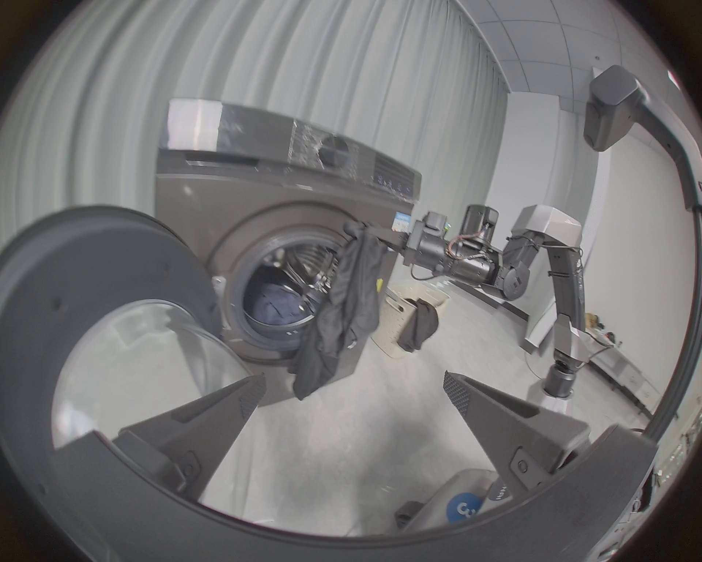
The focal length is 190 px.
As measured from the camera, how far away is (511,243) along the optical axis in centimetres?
28.1

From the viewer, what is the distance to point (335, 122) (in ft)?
2.359

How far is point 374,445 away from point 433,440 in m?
0.254

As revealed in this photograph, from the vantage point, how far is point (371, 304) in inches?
13.92

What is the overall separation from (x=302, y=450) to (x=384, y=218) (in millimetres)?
756

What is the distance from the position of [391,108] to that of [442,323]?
1.586 metres

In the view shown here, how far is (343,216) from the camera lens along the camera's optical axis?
414 millimetres

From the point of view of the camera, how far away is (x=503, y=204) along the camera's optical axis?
6.029 feet

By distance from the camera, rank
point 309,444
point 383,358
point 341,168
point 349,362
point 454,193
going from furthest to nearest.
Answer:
point 454,193, point 383,358, point 349,362, point 309,444, point 341,168

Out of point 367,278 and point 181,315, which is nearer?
point 181,315

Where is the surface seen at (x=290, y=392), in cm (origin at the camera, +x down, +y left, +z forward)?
(40.7, 22.0, 61.1)

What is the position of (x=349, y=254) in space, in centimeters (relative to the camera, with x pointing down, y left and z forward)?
(-4.7, 0.2, 34.9)

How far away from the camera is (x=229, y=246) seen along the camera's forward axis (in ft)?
1.025

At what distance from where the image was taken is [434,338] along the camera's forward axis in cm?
124.2

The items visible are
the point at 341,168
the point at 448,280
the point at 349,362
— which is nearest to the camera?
the point at 341,168

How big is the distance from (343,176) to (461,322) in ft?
5.504

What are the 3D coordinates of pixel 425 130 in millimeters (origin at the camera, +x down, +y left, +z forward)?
(-1024, -507, 1034)

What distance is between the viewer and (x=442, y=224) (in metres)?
0.288

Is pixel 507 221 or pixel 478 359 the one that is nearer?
pixel 478 359

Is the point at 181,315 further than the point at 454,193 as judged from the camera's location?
No

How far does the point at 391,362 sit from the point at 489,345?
97.5 centimetres

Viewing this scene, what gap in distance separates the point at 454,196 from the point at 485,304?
143.2 centimetres

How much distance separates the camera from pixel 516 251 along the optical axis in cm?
25.9
